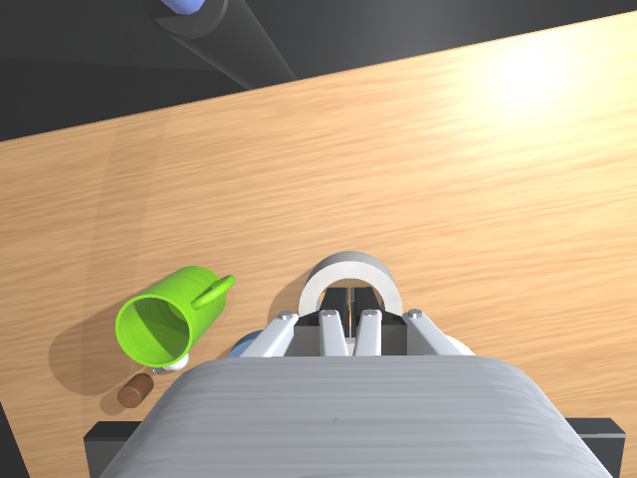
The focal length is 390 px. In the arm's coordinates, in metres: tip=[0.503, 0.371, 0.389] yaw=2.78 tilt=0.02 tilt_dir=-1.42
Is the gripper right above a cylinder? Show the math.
Cylinder: pixel (135, 390)
Going straight down, the gripper lands at: (351, 214)
Gap right in the picture ≈ -0.261 m
Gap up in the picture ≈ -0.203 m
Picture right, in the arm's axes = (cos(yaw), sin(yaw)) = (cos(2.78), sin(2.78)) = (-0.935, 0.354)
Picture up, in the arm's axes = (-sin(yaw), cos(yaw)) = (-0.354, -0.935)
Move = gap right × picture right + gap up × picture up = -0.261 × (-0.935, 0.354) + (-0.203) × (-0.354, -0.935) = (0.316, 0.097) m
New position = tip + move = (0.503, 0.371) + (0.316, 0.097) = (0.819, 0.468) m
Length of the move = √(0.316² + 0.097²) = 0.331 m
Lined up (within 0.02 m)? 0.331 ≥ 0.02, so no
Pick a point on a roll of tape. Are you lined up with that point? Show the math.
Roll of tape: pixel (350, 268)
Going straight down, the gripper lands at: (351, 214)
Gap right in the picture ≈ -0.002 m
Gap up in the picture ≈ -0.052 m
Picture right, in the arm's axes = (cos(yaw), sin(yaw)) = (cos(2.78), sin(2.78)) = (-0.935, 0.354)
Picture up, in the arm's axes = (-sin(yaw), cos(yaw)) = (-0.354, -0.935)
Move = gap right × picture right + gap up × picture up = -0.002 × (-0.935, 0.354) + (-0.052) × (-0.354, -0.935) = (0.020, 0.048) m
New position = tip + move = (0.503, 0.371) + (0.020, 0.048) = (0.523, 0.419) m
Length of the move = √(0.020² + 0.048²) = 0.052 m
Lined up (within 0.02 m)? 0.052 ≥ 0.02, so no
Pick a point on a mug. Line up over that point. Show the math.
Mug: pixel (163, 324)
Going straight down, the gripper lands at: (351, 214)
Gap right in the picture ≈ -0.218 m
Gap up in the picture ≈ -0.120 m
Picture right, in the arm's axes = (cos(yaw), sin(yaw)) = (cos(2.78), sin(2.78)) = (-0.935, 0.354)
Picture up, in the arm's axes = (-sin(yaw), cos(yaw)) = (-0.354, -0.935)
Move = gap right × picture right + gap up × picture up = -0.218 × (-0.935, 0.354) + (-0.120) × (-0.354, -0.935) = (0.246, 0.035) m
New position = tip + move = (0.503, 0.371) + (0.246, 0.035) = (0.749, 0.406) m
Length of the move = √(0.246² + 0.035²) = 0.248 m
Already lined up (within 0.02 m)? 0.248 ≥ 0.02, so no
